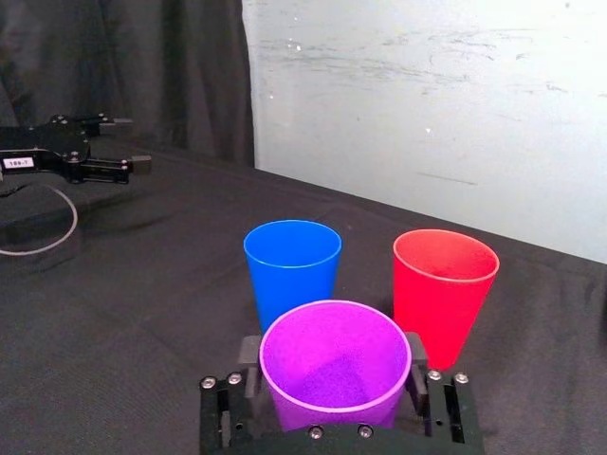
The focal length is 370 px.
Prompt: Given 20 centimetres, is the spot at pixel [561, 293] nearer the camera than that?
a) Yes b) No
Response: b

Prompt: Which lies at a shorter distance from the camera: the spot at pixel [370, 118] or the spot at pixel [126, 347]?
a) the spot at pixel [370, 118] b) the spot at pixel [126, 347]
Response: b

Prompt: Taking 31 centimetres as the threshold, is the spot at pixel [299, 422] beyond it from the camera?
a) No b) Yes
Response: a

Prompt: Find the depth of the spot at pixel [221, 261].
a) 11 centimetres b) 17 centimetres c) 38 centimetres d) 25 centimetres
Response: c

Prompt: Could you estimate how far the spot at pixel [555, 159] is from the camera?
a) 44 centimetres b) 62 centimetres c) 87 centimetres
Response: b

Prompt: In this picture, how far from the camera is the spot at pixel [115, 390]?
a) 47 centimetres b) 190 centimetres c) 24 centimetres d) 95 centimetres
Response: c

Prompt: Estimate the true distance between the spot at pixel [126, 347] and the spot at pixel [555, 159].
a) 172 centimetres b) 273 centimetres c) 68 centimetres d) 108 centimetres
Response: c

